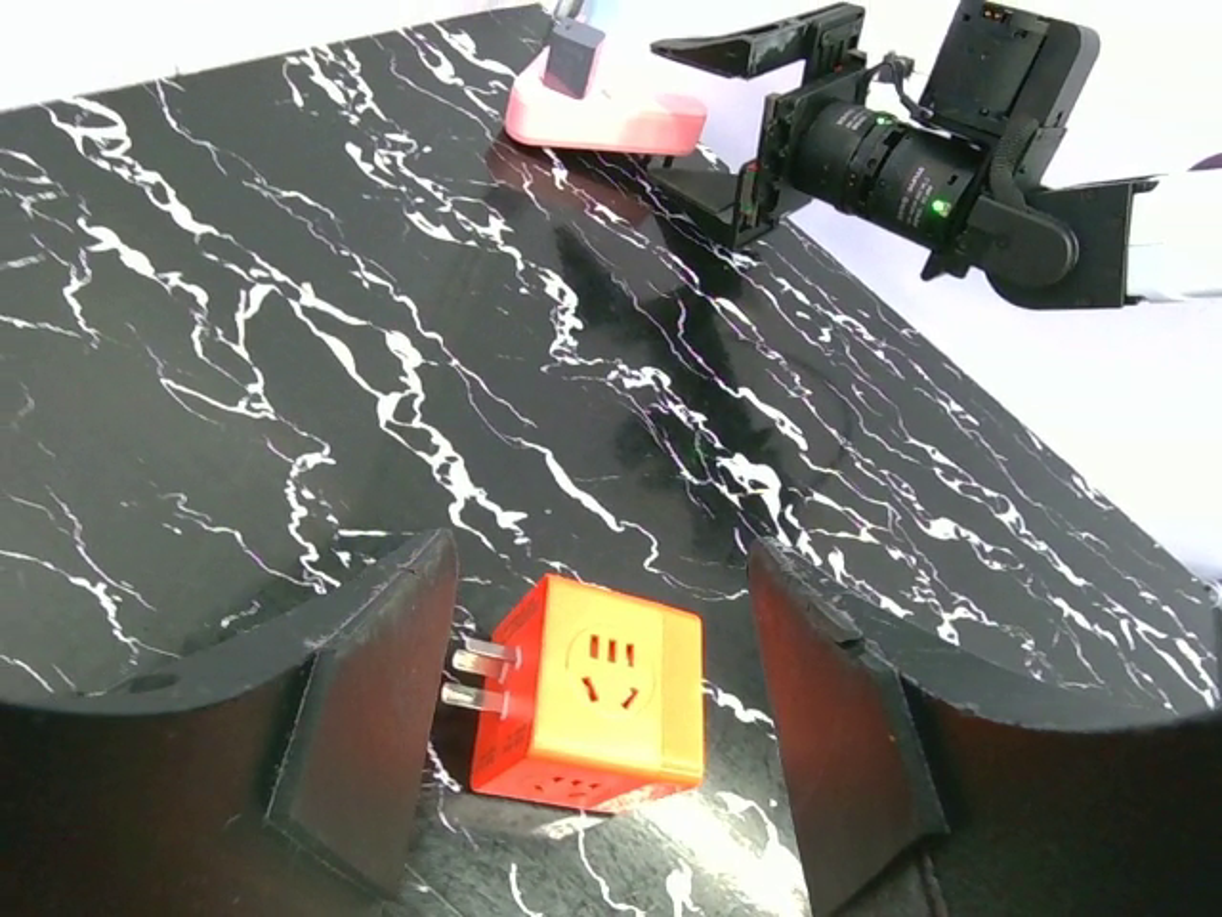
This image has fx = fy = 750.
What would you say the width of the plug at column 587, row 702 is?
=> 3.1 inches.
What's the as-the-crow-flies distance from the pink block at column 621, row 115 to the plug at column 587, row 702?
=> 15.2 inches.
